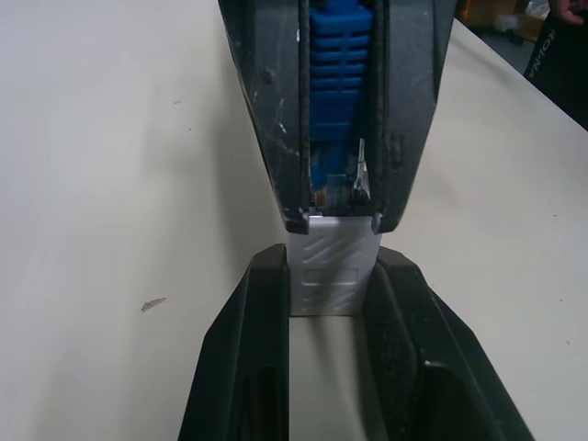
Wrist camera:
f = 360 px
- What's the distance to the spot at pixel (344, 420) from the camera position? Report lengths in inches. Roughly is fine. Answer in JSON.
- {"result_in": 3}
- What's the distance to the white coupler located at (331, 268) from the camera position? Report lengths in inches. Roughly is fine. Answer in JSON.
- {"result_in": 3}
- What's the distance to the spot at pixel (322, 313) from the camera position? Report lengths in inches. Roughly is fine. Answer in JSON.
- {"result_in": 4}
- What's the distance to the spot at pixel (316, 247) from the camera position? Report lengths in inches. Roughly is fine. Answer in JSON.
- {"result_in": 3}
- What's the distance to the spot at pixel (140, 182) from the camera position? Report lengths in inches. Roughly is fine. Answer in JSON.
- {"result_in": 6}
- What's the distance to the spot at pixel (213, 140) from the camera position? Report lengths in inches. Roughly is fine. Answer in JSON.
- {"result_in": 6}
